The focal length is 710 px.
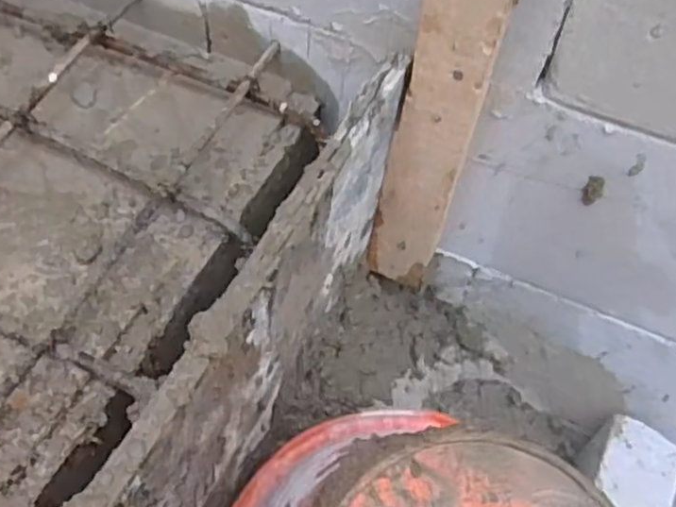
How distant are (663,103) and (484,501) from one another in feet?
1.023

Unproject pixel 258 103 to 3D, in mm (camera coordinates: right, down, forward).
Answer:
(-69, -127, 615)

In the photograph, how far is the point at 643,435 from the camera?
75.7cm

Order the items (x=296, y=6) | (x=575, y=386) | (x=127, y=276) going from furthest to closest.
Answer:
(x=575, y=386), (x=296, y=6), (x=127, y=276)

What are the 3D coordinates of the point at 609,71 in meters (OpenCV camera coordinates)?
(0.189, -0.126, 0.517)

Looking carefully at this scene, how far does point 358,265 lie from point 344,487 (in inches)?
12.63

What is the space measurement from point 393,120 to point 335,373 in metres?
0.253

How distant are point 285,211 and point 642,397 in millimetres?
500

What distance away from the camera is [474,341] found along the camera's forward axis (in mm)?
794

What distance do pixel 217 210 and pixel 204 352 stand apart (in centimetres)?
20.3

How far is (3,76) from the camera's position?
0.632m

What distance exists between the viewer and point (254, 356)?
0.449m

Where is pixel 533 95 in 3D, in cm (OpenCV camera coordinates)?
(14.9, -11.9, 55.9)

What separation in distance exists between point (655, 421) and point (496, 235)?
287 millimetres

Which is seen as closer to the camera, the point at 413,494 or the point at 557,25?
the point at 413,494

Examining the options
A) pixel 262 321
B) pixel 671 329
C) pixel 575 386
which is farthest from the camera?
pixel 575 386

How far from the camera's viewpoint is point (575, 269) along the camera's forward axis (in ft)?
2.189

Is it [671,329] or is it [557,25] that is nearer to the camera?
[557,25]

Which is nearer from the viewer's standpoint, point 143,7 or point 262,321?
point 262,321

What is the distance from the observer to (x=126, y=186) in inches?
22.19

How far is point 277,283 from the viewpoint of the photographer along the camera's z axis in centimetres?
43.3

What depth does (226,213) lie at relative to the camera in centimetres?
55.5

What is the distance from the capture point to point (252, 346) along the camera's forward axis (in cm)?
43.6
